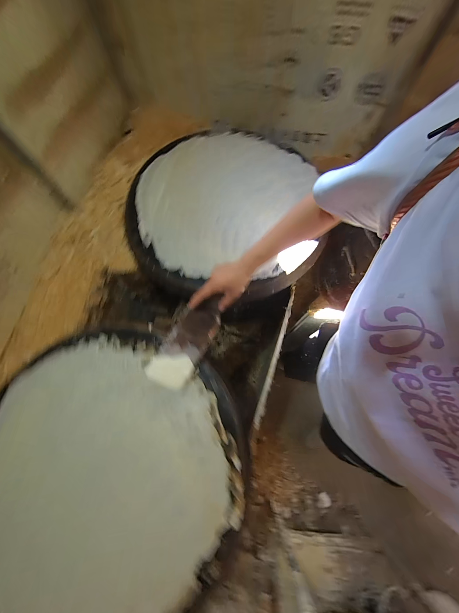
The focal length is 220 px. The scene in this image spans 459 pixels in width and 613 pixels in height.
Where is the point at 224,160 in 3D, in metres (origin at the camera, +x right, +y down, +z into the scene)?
(-0.016, -0.452, 0.667)

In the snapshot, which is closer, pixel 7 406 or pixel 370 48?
pixel 7 406

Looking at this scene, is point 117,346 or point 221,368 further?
point 221,368

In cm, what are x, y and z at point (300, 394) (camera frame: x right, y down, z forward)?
(36.8, 45.3, 111.5)

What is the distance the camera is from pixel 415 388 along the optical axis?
0.188 m

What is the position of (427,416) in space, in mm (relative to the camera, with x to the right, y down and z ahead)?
(163, 91, 178)

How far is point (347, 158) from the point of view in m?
0.895

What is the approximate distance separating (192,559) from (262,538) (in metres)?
0.738

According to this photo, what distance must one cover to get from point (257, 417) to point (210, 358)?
0.436 metres

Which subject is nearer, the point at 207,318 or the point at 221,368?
the point at 207,318

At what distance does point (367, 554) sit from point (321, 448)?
0.345 meters

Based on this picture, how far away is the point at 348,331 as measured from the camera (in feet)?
0.850

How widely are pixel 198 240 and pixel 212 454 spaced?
1.748 feet

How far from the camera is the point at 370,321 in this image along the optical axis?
216mm

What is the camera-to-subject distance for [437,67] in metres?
0.549

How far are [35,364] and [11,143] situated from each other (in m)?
0.547

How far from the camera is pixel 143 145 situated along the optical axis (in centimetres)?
96.0

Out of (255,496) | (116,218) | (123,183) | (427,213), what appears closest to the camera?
(427,213)

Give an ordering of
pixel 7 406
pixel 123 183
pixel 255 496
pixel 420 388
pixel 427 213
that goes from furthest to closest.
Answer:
pixel 255 496 → pixel 123 183 → pixel 7 406 → pixel 420 388 → pixel 427 213

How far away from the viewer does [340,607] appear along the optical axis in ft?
2.162

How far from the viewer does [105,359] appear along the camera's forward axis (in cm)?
52.3

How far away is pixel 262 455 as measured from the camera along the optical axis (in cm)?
105.1

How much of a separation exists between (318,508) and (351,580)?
0.235m
